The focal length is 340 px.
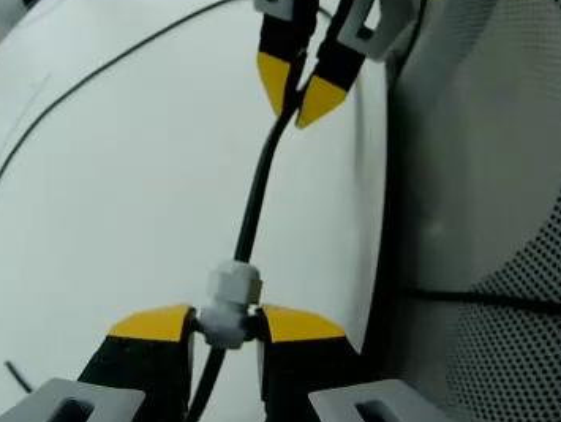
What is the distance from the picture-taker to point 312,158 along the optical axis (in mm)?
269

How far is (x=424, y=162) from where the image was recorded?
232mm

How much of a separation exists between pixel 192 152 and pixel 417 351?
0.250m

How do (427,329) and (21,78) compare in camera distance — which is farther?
(21,78)

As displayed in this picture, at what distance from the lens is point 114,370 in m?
0.070

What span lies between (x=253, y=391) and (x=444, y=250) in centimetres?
14.9

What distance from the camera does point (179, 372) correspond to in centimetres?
7.5

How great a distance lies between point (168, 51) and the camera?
387mm

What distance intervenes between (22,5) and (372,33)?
165.0 cm

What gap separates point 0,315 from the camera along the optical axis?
0.868ft

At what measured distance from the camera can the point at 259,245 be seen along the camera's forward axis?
0.248 metres

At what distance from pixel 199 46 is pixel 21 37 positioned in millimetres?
775

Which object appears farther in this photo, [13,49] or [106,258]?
[13,49]

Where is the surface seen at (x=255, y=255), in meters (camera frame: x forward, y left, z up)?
(0.245, 0.018, -0.033)

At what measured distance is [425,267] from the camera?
200 millimetres

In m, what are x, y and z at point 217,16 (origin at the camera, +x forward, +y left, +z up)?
(0.398, 0.081, 0.266)

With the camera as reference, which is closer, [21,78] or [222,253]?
[222,253]

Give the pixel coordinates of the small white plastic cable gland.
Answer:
(228,299)
